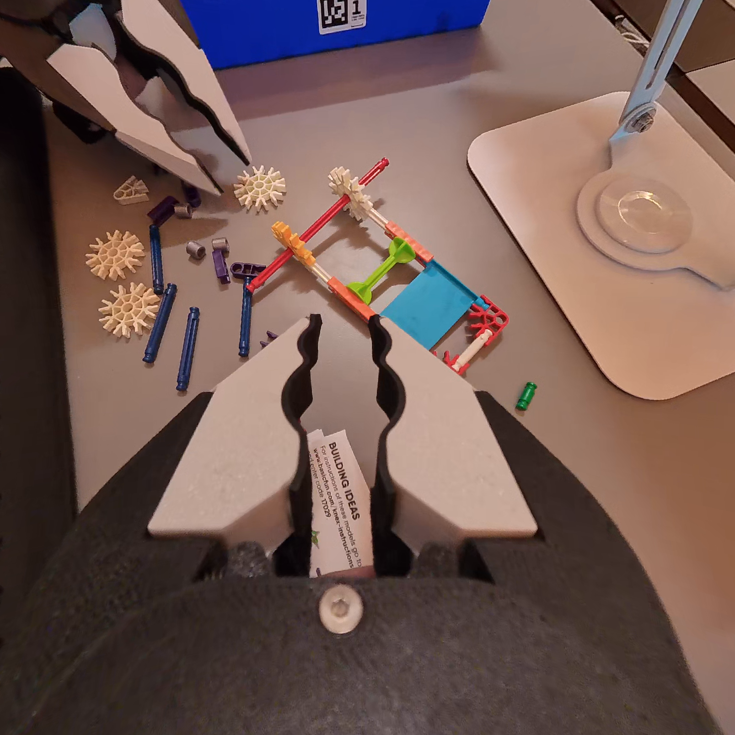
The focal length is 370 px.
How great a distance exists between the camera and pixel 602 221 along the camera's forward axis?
0.258m

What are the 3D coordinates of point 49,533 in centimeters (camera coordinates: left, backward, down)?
(16.3, -18.1, 8.4)

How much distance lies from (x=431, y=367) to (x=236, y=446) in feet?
0.182

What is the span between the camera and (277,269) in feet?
0.776

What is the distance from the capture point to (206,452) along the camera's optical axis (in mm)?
75

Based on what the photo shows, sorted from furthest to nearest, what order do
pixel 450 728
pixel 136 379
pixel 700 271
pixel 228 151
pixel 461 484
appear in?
pixel 228 151
pixel 700 271
pixel 136 379
pixel 461 484
pixel 450 728

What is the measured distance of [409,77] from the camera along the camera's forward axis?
30.9cm

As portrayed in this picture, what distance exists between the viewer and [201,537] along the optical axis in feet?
0.202

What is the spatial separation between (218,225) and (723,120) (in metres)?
0.404

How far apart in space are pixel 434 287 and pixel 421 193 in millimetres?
85

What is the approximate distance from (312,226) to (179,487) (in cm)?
20.7

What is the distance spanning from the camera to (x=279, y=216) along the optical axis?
262 millimetres

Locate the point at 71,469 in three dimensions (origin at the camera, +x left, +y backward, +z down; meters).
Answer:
(0.168, -0.200, 0.057)

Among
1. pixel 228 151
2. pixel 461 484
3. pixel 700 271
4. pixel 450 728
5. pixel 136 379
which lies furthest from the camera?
pixel 228 151

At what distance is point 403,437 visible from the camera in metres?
0.082

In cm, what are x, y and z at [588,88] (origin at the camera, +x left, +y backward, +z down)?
(-18.3, -31.1, -23.3)

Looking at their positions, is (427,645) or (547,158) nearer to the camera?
(427,645)

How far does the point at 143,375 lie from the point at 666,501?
30.9 centimetres

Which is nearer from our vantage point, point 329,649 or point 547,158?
point 329,649

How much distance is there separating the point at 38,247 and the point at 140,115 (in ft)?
0.378

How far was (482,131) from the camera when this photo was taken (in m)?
0.293

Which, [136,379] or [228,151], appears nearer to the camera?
[136,379]

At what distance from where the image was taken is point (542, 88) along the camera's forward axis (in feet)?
1.015
